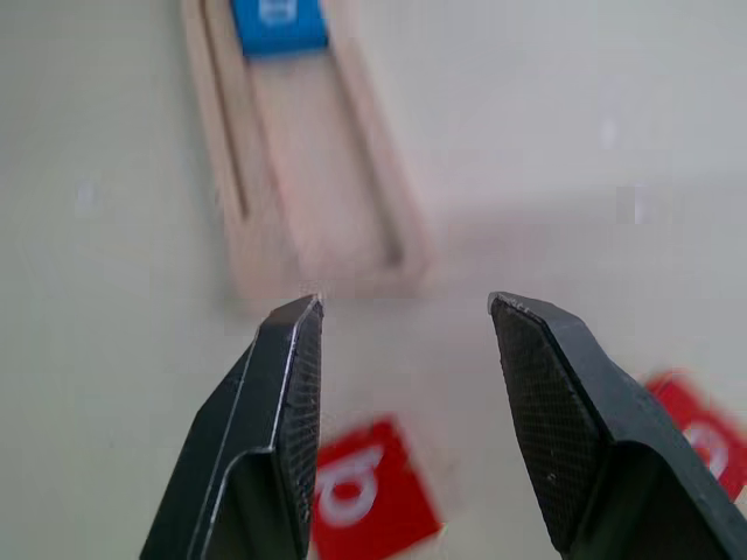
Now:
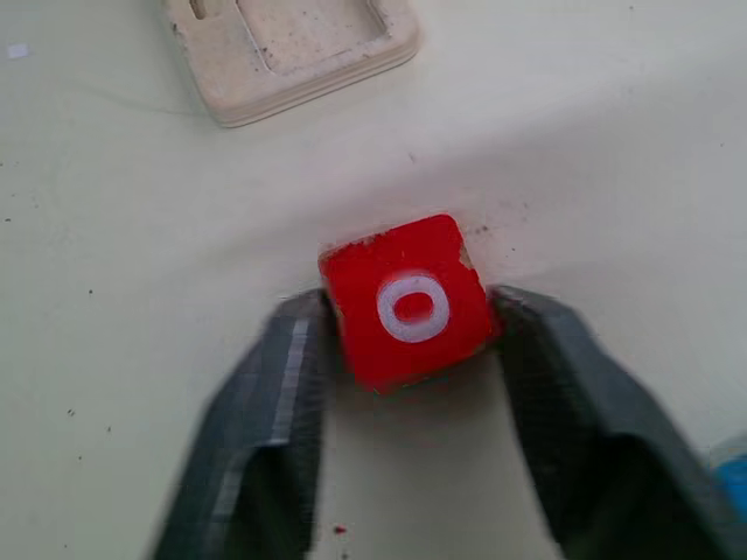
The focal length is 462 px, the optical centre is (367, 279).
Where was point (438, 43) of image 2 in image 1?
[441, 275]
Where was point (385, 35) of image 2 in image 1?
[398, 269]
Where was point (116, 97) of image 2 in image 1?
[161, 269]
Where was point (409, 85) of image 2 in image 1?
[410, 311]
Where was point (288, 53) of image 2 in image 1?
[315, 264]
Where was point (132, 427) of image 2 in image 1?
out of view
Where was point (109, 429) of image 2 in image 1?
out of view
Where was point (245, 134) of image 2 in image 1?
hidden
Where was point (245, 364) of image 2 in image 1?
on the gripper
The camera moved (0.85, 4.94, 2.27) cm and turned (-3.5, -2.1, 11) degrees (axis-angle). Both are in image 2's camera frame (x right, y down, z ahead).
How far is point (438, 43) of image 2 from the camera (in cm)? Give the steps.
In image 1: (441, 275)
Lens distortion: small
Corrected for the turn = (441, 275) rotated by (3.5, 2.1, -11) degrees = (454, 231)
Disparity in y = 231 - 43 = 188 px
Pixels from centre = 231 - 279 = -48 px
Depth = (focal length * move down - pixels from centre * move ahead) / disparity = (462 * 4.94 - (-48) * 2.27) / 188 = (2282.28 - (-108.96)) / 188 = 2391.24 / 188 = 12.7 cm
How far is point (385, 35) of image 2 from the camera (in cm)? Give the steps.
In image 1: (398, 269)
Lens distortion: small
Corrected for the turn = (398, 269) rotated by (3.5, 2.1, -11) degrees = (410, 233)
Disparity in y = 233 - 35 = 198 px
Pixels from centre = 233 - 279 = -46 px
Depth = (focal length * move down - pixels from centre * move ahead) / disparity = (462 * 4.94 - (-46) * 2.27) / 198 = (2282.28 - (-104.42)) / 198 = 2386.7 / 198 = 12.1 cm
